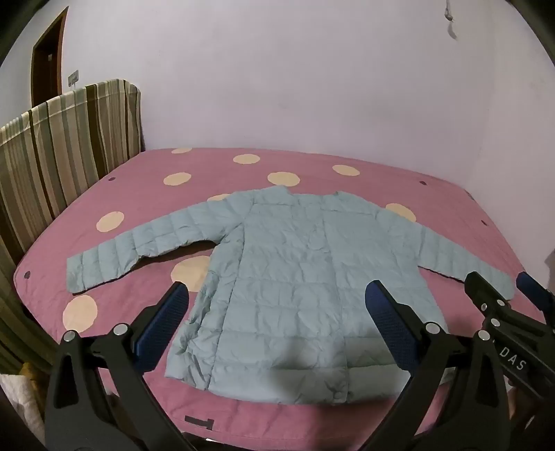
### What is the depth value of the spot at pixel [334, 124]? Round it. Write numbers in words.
eighty-seven centimetres

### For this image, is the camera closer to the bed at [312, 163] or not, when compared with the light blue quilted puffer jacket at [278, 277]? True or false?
false

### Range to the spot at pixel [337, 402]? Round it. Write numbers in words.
twenty-one centimetres

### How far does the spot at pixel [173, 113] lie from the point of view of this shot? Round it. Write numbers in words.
ninety-one centimetres

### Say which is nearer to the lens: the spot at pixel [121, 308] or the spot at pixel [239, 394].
the spot at pixel [239, 394]

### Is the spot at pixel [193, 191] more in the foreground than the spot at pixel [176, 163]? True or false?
true

